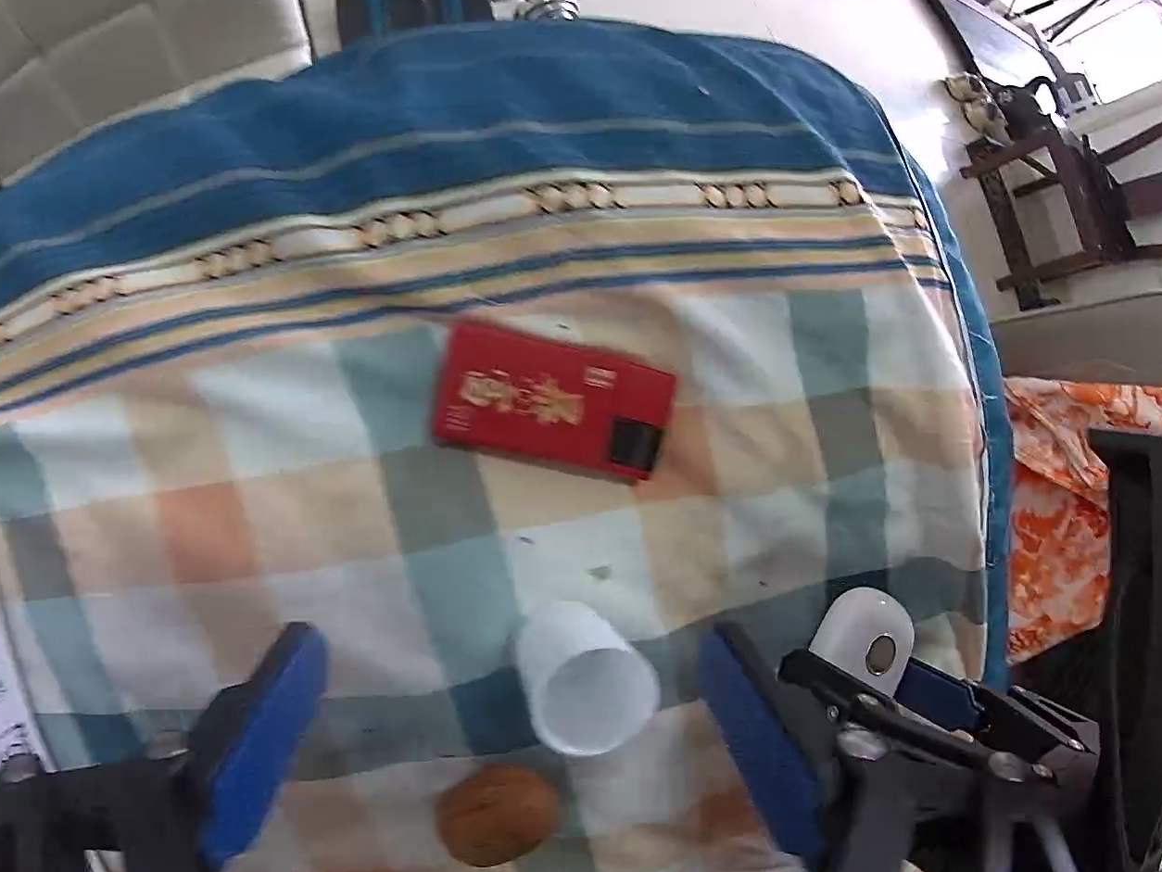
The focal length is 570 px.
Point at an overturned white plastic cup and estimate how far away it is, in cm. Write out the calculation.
Position in the image: (586, 692)
Edges: (531, 726), (622, 635)
Size in the image = √((622 - 531)² + (726 - 635)²) = 129 px
True size ≈ 3.2 cm
Distance = focal length × true size / size in the image = 570 × 3.2 / 129 = 14.1 cm
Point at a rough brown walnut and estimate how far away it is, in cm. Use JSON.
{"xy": [498, 815], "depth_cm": 14.9}
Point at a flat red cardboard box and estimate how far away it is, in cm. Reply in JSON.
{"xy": [553, 414], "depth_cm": 16.1}
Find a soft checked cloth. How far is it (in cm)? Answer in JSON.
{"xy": [284, 493], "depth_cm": 15.6}
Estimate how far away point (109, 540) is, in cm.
14.7
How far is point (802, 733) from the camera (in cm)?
7.8
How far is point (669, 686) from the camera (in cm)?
17.7
